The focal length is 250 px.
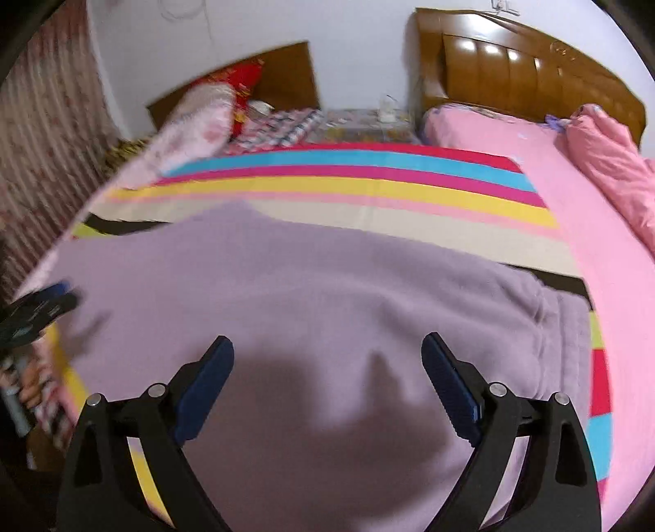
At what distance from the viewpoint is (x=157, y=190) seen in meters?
0.465

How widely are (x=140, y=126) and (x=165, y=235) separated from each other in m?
2.397

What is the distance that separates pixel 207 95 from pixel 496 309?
1.542 metres

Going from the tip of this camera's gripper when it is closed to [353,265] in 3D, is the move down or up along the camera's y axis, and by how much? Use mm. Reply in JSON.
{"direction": "up", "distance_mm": 43}

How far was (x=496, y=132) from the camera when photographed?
0.681m

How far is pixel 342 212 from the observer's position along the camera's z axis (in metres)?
0.289

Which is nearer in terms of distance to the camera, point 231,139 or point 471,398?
point 471,398

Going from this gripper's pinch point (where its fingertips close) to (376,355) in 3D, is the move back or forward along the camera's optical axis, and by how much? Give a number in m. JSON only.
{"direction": "forward", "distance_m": 0.031}

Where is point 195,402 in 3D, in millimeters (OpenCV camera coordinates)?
(-47, 45, 70)

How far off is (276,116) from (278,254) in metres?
1.414

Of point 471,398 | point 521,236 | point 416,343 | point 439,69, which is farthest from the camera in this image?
point 439,69

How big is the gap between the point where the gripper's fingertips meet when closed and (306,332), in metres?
0.057

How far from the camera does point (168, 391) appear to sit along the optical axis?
0.065m

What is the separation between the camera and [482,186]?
0.299 metres

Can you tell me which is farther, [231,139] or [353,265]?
[231,139]

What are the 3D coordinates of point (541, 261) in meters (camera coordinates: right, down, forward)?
(0.231, -0.013, 0.204)

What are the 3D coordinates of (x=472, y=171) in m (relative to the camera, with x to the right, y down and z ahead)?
(0.226, -0.161, 0.331)

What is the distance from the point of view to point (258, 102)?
1.274m

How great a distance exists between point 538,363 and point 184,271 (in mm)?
330

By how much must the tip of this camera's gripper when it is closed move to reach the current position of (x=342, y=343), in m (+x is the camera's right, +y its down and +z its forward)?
(0.008, 0.012, 0.043)

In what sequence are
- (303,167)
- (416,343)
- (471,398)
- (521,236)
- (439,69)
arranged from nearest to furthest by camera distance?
(471,398) → (416,343) → (521,236) → (303,167) → (439,69)

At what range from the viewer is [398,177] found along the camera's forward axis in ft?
1.080

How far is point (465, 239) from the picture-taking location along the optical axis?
237 millimetres

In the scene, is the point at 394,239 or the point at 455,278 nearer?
the point at 455,278

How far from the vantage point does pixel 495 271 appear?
0.172 m

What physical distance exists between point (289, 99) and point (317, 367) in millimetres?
1634

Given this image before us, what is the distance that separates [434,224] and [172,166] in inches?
43.97
